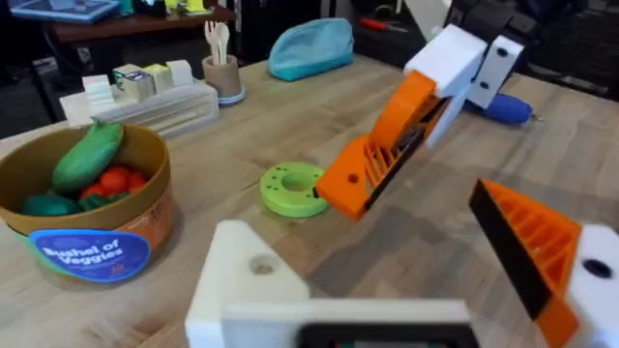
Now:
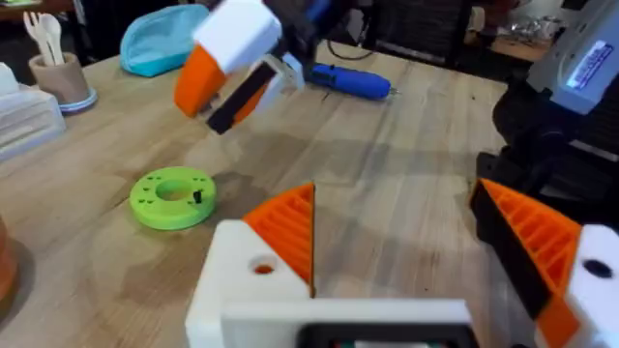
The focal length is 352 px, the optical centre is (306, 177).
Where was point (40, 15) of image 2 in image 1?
[216, 24]
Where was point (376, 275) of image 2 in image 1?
[483, 305]
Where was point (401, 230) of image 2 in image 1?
hidden
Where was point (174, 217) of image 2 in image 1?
[293, 205]
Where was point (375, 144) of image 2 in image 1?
[502, 173]
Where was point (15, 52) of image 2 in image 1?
[185, 52]
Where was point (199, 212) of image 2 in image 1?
[315, 206]
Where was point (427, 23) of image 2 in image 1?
[590, 46]
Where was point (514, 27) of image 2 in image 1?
out of view
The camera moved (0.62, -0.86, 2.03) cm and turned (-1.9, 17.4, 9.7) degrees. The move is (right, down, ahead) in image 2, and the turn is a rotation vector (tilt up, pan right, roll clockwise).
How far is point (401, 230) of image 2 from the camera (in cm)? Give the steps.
Same point in image 1: hidden, so can't triangulate
Depth ≈ 40.5 cm
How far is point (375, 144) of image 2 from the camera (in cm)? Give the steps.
Same point in image 1: (502, 173)
Lens distortion: small
Corrected for the turn = (502, 173) rotated by (1.9, -17.4, -9.7) degrees = (376, 141)
Shift in y = 141 − 144 = -3 px, too small to triangulate
Depth ≈ 55.0 cm
